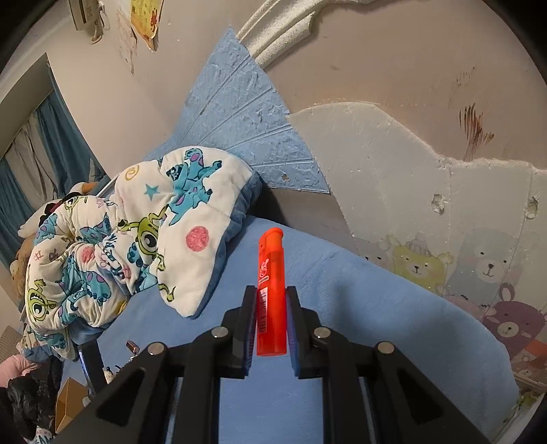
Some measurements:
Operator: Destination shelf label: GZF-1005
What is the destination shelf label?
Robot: GZF-1005
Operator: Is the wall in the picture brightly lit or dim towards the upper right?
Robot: The upper right part of the wall looks fairly dim and shadowed.
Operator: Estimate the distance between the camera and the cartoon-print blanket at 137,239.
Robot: 616 mm
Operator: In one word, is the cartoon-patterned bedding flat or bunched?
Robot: Bunched
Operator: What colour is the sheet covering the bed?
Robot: The sheet is blue.
